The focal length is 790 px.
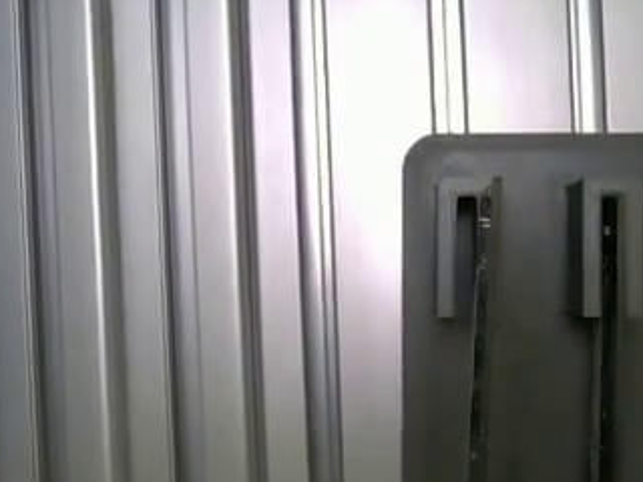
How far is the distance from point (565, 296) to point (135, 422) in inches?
5.07

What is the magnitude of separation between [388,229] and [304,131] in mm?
38

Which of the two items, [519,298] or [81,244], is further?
[81,244]

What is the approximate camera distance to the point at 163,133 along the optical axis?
238mm

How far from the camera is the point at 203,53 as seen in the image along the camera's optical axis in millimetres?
236

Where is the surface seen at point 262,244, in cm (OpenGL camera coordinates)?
(-1.7, -0.1, -23.2)

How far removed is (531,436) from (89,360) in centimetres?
12.9

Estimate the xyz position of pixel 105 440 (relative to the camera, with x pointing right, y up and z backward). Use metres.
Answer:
(-0.062, -0.058, -0.236)

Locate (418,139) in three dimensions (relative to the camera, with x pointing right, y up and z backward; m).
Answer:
(0.028, 0.029, -0.223)

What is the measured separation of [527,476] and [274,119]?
0.407ft

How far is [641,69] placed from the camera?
21.8 centimetres

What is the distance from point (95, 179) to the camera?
0.239 metres

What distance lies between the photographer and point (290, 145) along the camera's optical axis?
0.761 ft

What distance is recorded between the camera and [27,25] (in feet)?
0.808

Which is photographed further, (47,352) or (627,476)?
(47,352)

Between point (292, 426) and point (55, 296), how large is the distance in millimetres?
80

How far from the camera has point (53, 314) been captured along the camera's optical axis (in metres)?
0.241

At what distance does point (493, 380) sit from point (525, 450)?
2.1 cm

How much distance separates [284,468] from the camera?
228 millimetres

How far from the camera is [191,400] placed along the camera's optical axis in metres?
0.234

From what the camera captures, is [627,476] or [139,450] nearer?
[627,476]
